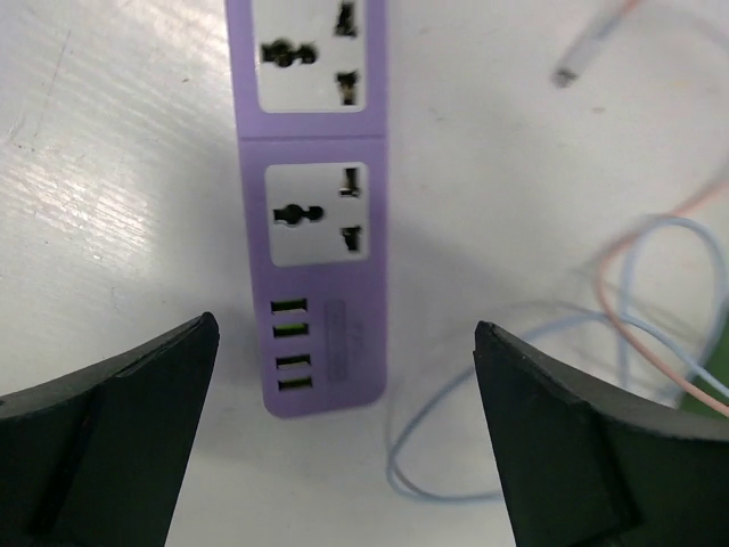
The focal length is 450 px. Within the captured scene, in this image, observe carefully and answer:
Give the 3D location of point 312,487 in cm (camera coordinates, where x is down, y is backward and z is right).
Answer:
(10.4, -22.0, -2.5)

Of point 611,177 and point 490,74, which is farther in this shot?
point 611,177

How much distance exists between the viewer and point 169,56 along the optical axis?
15.2 centimetres

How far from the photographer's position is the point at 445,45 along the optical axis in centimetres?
17.4

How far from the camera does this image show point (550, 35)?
0.603 feet

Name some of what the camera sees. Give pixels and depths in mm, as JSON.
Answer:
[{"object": "purple power strip", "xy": [310, 217], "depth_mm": 150}]

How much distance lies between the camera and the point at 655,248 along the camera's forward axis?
23.0cm

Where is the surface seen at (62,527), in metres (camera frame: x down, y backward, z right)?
(0.043, -0.075, -0.051)

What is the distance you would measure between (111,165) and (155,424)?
0.100m

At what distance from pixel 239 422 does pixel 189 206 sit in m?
0.098

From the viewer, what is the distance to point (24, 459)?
0.065 meters

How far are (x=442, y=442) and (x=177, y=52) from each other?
8.30 inches

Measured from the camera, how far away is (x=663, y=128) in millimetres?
210

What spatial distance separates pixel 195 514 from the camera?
208mm

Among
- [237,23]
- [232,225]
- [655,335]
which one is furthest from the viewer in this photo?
[655,335]

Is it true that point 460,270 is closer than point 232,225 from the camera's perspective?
No

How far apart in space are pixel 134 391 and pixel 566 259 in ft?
0.641

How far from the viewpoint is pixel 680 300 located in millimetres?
245
